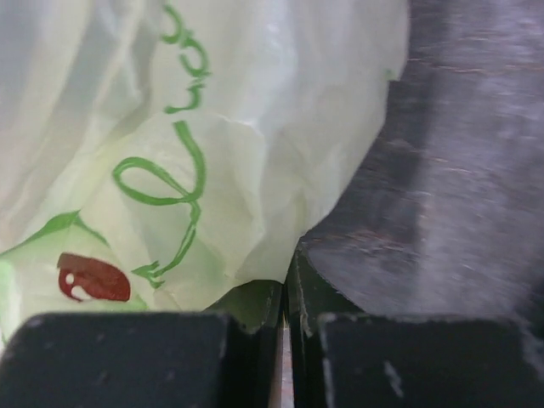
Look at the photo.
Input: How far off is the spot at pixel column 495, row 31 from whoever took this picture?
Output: The depth is 128 millimeters.
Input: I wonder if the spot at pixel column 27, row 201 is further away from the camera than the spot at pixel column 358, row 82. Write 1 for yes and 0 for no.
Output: 1
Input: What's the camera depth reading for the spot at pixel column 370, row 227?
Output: That's 149 millimeters.
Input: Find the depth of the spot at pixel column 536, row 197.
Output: The spot at pixel column 536, row 197 sits about 130 millimeters away.
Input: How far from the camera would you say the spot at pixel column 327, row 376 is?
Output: 31 millimeters.
